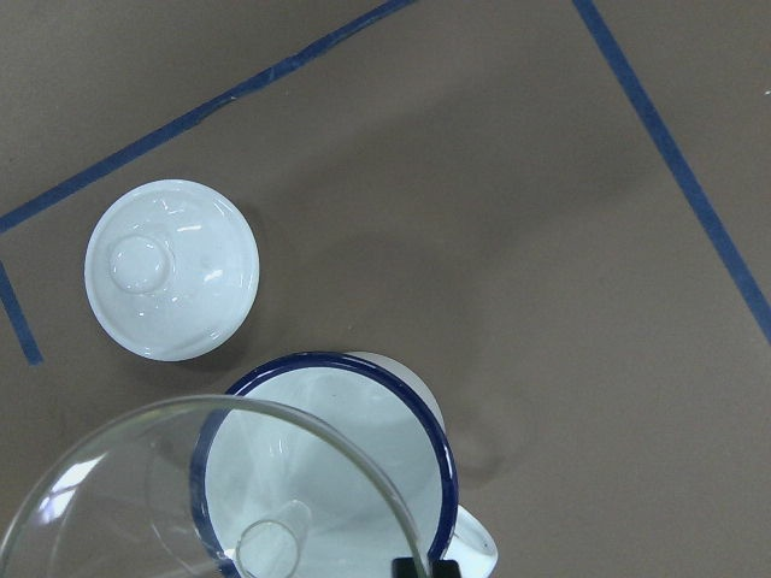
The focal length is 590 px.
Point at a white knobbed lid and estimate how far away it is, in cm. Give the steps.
Position in the image: (172, 269)
Edge pixels: (172, 180), (172, 361)
Size in pixels = 361 - 180 = 181 px
Actual size ≈ 10.0 cm
Depth = focal length × actual size / size in pixels = 590 × 10.0 / 181 = 32.6 cm
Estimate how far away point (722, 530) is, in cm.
30.8
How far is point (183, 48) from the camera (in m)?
0.347
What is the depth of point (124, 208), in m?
0.324
